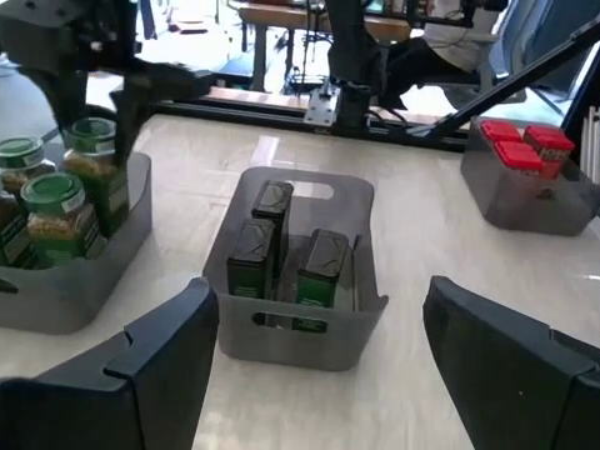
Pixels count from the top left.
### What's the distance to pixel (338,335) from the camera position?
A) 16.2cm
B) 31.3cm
B)

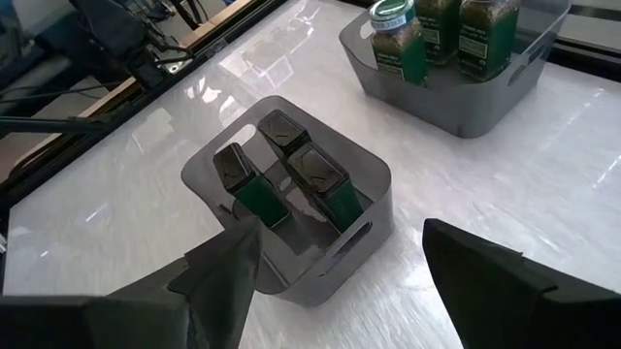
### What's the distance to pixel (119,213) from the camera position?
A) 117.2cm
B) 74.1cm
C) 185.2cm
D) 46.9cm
D)

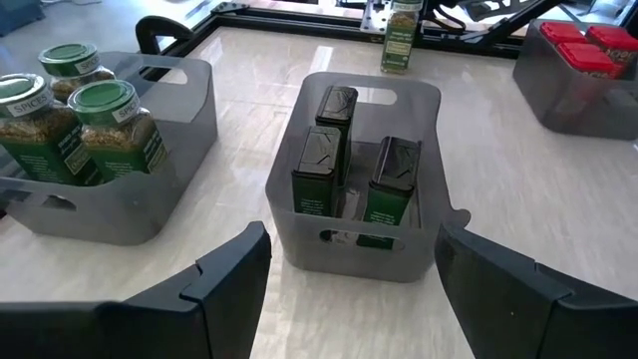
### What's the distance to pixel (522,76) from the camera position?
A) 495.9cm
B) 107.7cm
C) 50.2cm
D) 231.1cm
C)

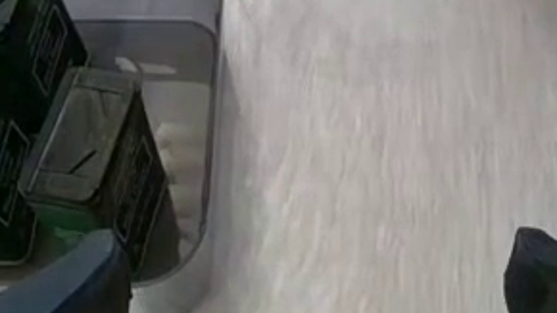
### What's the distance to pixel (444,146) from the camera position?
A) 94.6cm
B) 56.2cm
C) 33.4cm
C)

